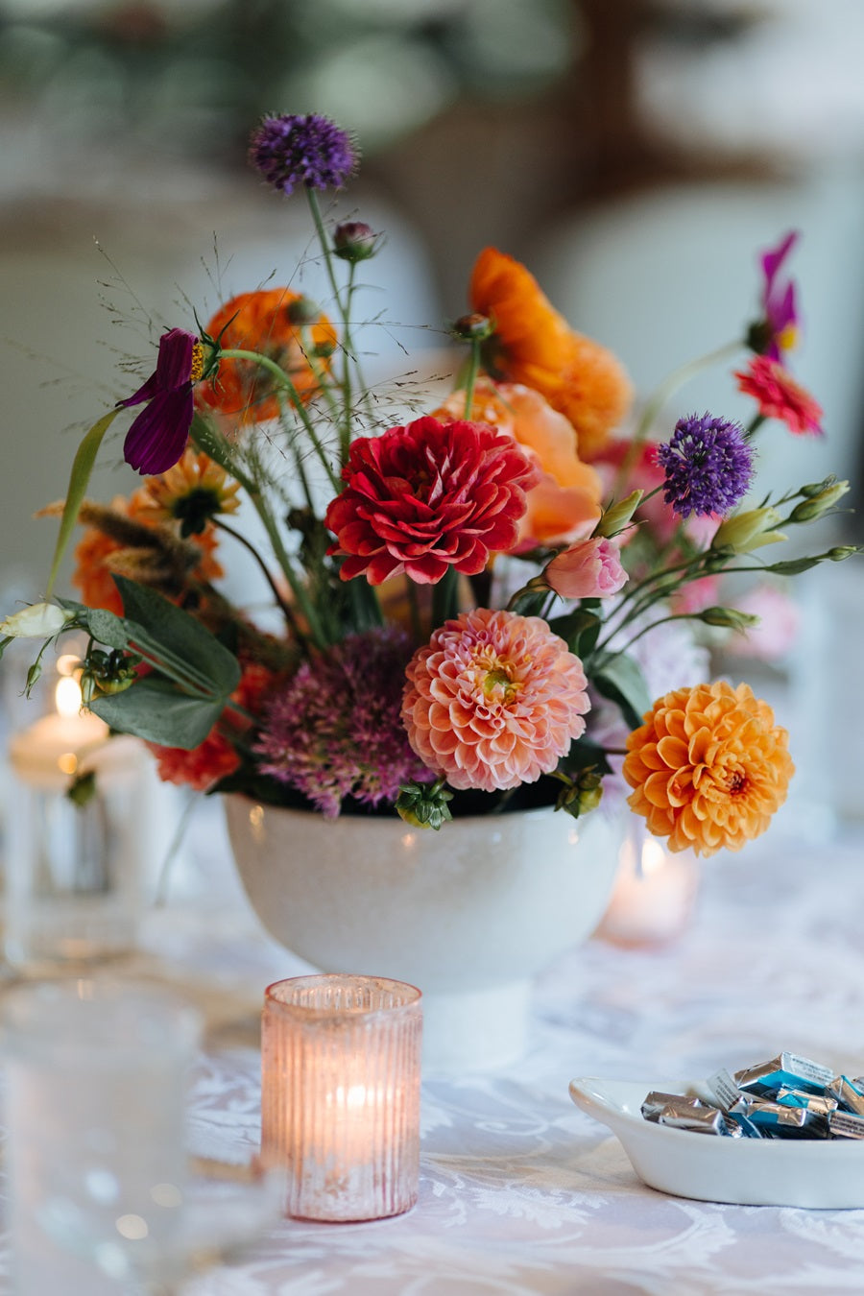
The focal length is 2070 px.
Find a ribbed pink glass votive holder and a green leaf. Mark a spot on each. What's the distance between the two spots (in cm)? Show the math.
Ribbed pink glass votive holder: at (342, 1094), depth ≈ 73.2 cm
Green leaf: at (78, 489), depth ≈ 78.0 cm
Offset in the image plane ≈ 24.0 cm
Depth offset = 78.0 - 73.2 = 4.8 cm
Straight-line distance = √(offset in the image plane² + depth offset²) = √(24.0² + 4.8²) = 24.5 cm
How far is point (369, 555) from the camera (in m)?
0.755
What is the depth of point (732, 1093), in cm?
78.8
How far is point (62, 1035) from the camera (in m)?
0.609
